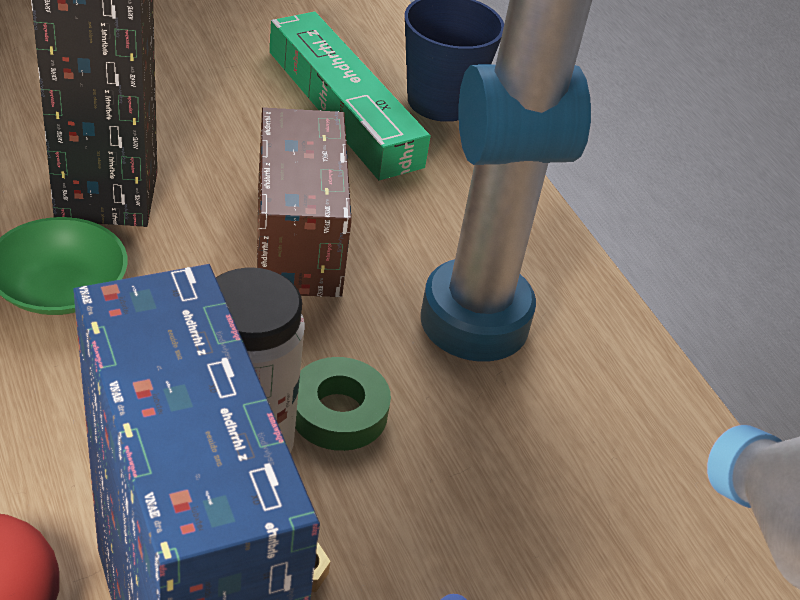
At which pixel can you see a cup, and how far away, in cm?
(443, 61), 100.9 cm

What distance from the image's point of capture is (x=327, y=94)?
3.371ft

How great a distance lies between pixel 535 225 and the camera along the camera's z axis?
97.4 centimetres

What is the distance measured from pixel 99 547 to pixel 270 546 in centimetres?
25.0

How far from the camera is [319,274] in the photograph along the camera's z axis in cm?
86.8

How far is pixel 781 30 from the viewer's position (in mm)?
2668

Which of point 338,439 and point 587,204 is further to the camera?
point 587,204

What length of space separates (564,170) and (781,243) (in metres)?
0.41

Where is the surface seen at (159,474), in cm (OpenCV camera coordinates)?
(-9.8, 7.1, 48.8)

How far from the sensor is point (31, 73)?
40.98 inches

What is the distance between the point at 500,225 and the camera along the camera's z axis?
0.79 m

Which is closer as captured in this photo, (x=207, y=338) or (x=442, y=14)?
(x=207, y=338)

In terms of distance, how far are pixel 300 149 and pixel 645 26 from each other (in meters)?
1.89

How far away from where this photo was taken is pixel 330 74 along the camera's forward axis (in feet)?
3.39

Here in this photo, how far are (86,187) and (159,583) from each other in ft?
1.58

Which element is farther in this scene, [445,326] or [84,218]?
[84,218]

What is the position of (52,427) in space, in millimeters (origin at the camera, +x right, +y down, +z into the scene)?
(-223, 82, 768)

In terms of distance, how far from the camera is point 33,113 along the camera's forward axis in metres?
1.00
